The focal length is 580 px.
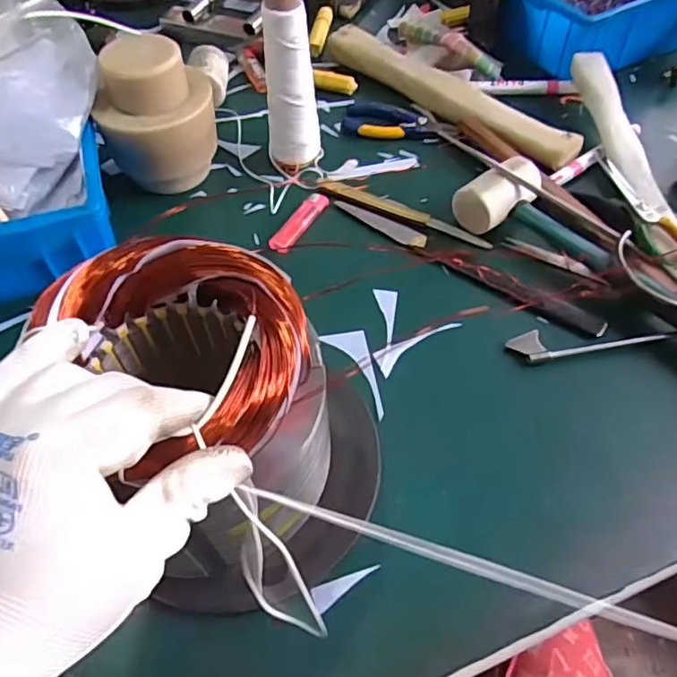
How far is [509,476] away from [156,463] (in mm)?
265

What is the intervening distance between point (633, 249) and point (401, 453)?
0.278 metres

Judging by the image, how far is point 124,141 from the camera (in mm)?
552

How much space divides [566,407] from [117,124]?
453 mm

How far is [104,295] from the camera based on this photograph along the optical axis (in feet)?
0.956

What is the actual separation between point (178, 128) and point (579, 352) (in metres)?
0.411

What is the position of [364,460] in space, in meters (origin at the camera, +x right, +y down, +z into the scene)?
(0.018, 0.086, 0.407)

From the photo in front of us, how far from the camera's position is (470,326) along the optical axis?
0.483m

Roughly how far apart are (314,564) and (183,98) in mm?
428

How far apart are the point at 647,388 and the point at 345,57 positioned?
1.759ft

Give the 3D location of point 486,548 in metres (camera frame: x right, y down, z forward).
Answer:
(0.098, 0.138, 0.383)

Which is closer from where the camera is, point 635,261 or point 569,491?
point 569,491

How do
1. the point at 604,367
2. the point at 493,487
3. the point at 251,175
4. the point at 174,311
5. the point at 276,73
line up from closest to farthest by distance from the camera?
the point at 174,311, the point at 493,487, the point at 604,367, the point at 276,73, the point at 251,175

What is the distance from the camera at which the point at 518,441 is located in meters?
0.427

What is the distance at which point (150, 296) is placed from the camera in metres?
0.311

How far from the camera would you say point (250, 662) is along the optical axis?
1.142 ft

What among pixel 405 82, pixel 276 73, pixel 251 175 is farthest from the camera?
pixel 405 82

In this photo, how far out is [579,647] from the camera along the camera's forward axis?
1.808ft

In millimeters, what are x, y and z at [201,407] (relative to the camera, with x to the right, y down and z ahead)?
(-58, 29, 246)

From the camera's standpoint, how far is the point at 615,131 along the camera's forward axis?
60.0 centimetres

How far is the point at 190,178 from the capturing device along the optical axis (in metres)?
0.598

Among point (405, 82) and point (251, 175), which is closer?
point (251, 175)

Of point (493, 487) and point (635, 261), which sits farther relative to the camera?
point (635, 261)
